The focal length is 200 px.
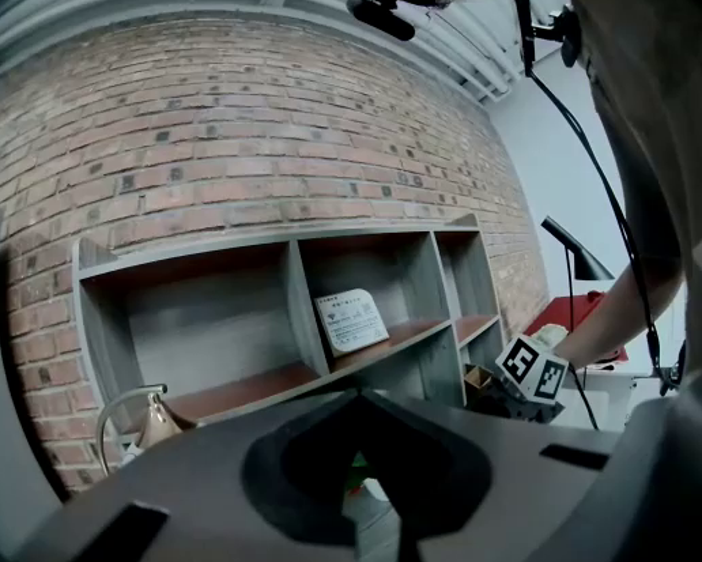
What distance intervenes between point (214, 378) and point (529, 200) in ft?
7.668

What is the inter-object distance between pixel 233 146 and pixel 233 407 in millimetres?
541

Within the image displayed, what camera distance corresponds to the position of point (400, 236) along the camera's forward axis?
1.434 feet

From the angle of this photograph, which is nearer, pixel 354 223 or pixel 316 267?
pixel 316 267

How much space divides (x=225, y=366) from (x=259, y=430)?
0.354 metres

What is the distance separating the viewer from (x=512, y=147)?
1430mm

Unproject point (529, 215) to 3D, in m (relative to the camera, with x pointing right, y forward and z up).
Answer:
(1.539, 1.395, 0.577)

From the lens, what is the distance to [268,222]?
424 mm

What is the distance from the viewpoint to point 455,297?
670 mm

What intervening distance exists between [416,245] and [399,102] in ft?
2.515

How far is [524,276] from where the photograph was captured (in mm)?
1073

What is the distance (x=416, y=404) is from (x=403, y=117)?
1012 mm

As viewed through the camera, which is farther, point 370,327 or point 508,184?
point 508,184

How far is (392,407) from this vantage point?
0.274 ft

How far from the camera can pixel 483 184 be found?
0.977m

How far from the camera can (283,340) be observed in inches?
15.31

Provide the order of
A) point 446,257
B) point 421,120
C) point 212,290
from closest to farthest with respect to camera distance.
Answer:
point 212,290 → point 446,257 → point 421,120

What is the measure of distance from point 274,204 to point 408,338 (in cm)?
40.5

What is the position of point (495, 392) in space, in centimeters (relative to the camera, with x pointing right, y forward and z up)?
(23.8, 26.8, -18.2)

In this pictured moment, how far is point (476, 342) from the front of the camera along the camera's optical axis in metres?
0.632

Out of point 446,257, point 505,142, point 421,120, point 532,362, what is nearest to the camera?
point 532,362

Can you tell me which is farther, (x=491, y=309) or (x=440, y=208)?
(x=440, y=208)

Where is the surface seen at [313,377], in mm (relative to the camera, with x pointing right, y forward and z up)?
(-57, 288, -146)
